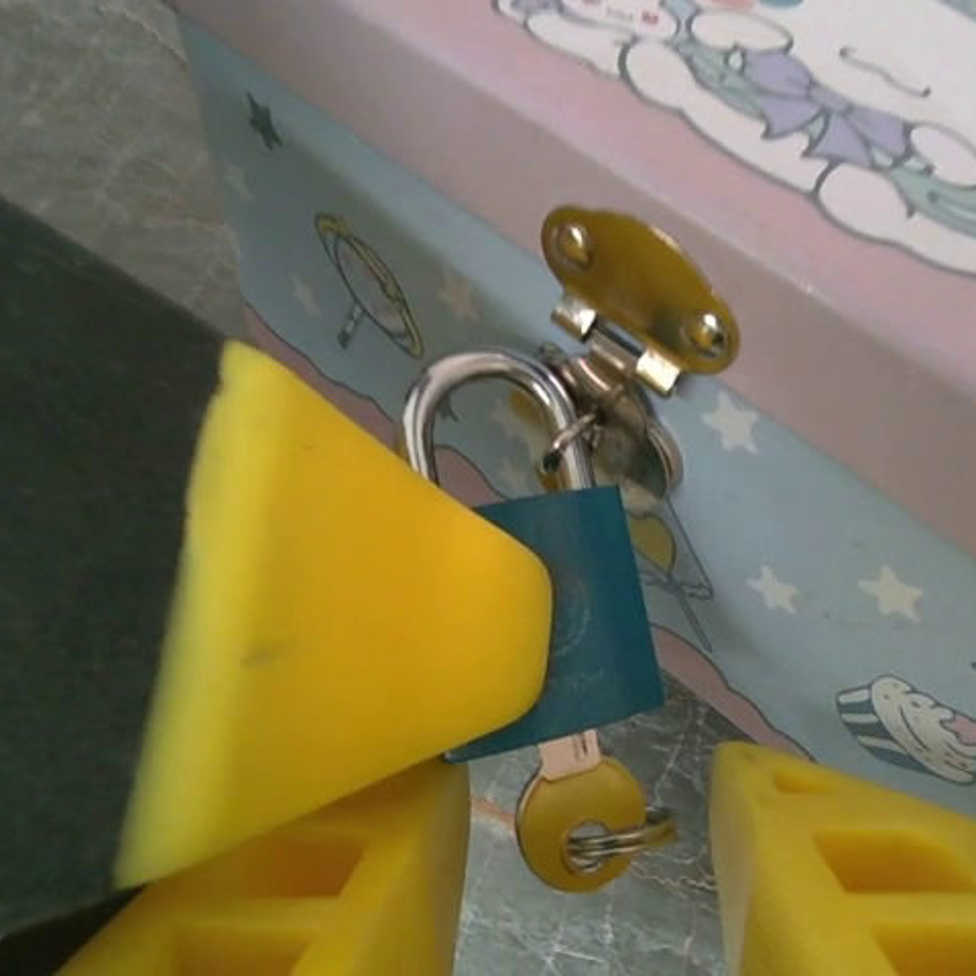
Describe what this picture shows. Yellow gripper fingers are close to a blue-green padlock with a key in it, hanging by the metal latch of a pastel box decorated with stars and cartoon drawings.
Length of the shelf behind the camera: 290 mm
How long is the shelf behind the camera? The shelf behind the camera is 290 mm long.
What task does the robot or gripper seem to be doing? Handling a padlock on a box
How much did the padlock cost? Can't tell from the photo
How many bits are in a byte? Eight bits
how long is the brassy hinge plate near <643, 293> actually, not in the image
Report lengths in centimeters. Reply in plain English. From one end to the other, the brassy hinge plate near <643, 293> is roughly 2.3 cm.
